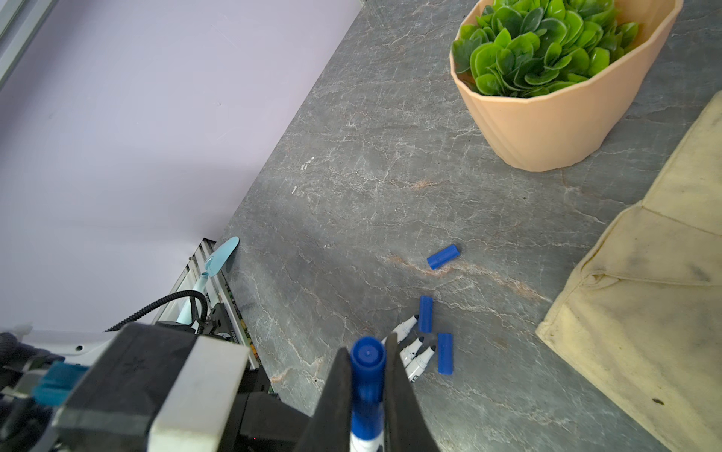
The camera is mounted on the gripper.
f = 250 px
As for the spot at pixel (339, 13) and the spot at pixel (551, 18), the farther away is the spot at pixel (339, 13).
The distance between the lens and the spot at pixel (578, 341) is one hundred ninety-seven millimetres.
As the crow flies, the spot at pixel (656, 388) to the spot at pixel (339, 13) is seven hundred fifty-six millimetres.
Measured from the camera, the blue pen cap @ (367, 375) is eighty millimetres away.
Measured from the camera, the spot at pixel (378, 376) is eighty-one millimetres away.
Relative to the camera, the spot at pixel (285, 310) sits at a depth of four hundred millimetres.
